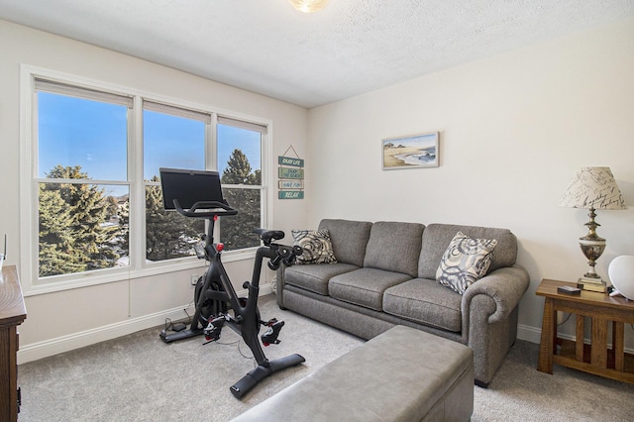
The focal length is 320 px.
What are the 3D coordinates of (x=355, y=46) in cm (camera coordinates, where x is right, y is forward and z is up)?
(32, 271, 140)

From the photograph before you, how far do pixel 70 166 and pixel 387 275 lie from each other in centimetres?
292

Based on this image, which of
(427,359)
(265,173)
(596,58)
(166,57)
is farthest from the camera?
(265,173)

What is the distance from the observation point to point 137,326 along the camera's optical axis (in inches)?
117

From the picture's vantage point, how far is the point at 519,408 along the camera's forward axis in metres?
1.88

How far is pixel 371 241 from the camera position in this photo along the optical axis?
349 centimetres

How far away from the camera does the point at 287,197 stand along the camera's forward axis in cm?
433

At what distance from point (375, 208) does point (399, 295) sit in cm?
150

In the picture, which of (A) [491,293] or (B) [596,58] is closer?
(A) [491,293]

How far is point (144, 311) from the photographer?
302cm

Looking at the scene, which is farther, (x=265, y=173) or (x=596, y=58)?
(x=265, y=173)

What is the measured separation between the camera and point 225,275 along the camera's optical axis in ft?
8.52

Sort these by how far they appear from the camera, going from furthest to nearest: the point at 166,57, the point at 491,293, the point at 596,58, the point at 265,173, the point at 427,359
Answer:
the point at 265,173 → the point at 166,57 → the point at 596,58 → the point at 491,293 → the point at 427,359

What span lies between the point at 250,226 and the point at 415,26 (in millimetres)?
2738

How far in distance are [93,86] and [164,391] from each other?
2.48m

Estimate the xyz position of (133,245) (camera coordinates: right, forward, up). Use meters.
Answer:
(-1.72, 2.99, -0.32)

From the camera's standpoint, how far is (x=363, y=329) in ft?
9.02

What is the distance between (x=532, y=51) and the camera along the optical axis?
2.73 meters

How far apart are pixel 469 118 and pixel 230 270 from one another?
9.92 ft

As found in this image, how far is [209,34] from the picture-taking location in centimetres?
253

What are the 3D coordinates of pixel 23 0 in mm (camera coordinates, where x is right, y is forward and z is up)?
(-1923, 2092, 1378)

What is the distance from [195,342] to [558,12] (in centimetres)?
374

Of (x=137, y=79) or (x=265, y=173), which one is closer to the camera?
(x=137, y=79)
